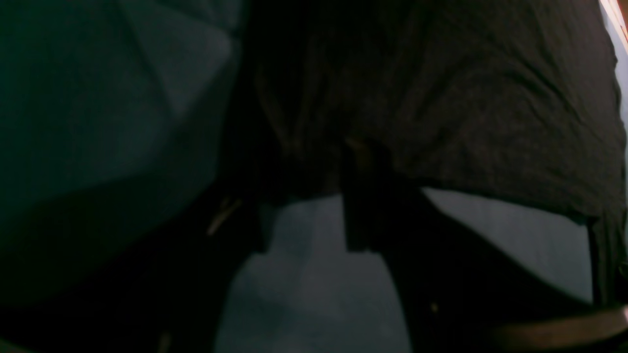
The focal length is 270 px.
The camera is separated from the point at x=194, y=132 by 10.5 cm.
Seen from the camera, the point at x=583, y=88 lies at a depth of 34.3 cm.
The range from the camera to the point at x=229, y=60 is 11.4 cm.
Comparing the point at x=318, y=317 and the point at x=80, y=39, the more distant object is the point at x=318, y=317.
